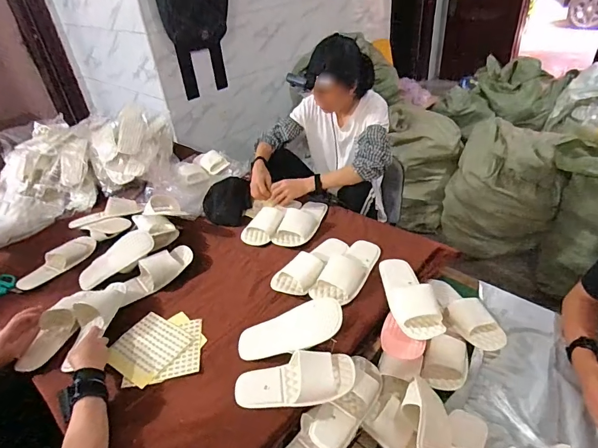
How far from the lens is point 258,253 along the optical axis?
1.197m

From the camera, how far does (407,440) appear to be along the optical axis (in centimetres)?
77.3

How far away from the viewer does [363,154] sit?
4.321 feet

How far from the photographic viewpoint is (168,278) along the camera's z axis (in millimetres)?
1104

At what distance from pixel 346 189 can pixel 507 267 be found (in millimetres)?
1294

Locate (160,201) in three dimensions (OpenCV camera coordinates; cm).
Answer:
(-48.9, -8.0, 137.1)

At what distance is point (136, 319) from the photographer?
100.1 cm

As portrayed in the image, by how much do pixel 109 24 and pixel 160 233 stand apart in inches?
70.38

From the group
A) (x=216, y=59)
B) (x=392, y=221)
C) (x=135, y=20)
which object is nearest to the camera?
(x=392, y=221)

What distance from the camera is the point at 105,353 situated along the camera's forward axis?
3.043 ft

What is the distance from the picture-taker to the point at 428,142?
2.337 m

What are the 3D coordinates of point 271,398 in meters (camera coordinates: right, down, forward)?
(-0.056, 0.359, 0.798)

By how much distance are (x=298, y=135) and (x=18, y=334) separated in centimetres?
112.7

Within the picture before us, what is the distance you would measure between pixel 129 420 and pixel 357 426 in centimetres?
46.9

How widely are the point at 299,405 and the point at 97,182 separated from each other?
3.826ft

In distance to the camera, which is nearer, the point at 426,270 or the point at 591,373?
the point at 591,373

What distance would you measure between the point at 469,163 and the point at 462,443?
172.2 cm

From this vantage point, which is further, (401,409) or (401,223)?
(401,223)

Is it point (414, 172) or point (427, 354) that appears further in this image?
point (414, 172)

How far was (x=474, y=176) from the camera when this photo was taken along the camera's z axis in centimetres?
210.8

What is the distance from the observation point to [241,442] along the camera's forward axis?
2.421 feet

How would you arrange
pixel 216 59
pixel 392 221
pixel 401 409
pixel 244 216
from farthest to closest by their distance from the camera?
pixel 216 59 → pixel 392 221 → pixel 244 216 → pixel 401 409

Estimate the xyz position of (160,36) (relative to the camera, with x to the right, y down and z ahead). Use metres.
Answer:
(-0.805, -1.094, 2.258)
